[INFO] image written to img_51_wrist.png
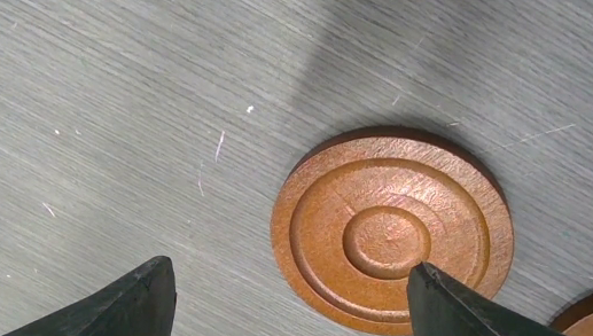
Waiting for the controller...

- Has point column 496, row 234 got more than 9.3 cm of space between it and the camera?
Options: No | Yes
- Yes
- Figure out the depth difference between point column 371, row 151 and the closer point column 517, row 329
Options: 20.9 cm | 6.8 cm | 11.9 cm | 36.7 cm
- 11.9 cm
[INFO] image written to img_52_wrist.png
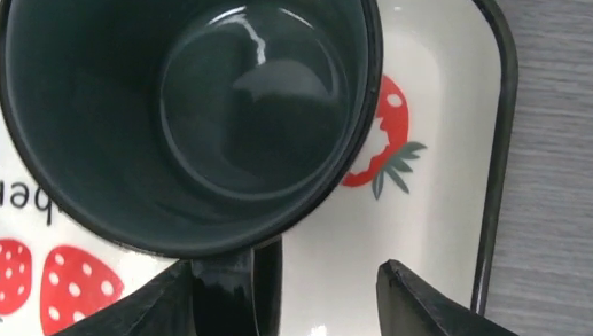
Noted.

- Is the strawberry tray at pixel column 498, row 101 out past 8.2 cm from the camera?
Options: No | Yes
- Yes
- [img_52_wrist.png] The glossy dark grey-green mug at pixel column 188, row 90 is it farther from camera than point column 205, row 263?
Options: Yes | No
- Yes
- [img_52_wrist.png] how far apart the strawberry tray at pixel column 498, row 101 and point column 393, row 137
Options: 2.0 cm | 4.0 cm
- 4.0 cm
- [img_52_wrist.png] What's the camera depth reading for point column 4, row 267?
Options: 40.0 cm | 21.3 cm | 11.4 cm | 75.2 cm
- 21.3 cm
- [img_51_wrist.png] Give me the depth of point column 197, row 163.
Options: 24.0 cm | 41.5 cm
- 24.0 cm
